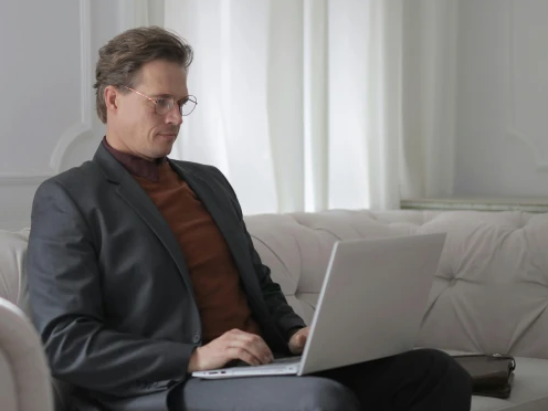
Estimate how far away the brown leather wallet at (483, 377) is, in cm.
226.2
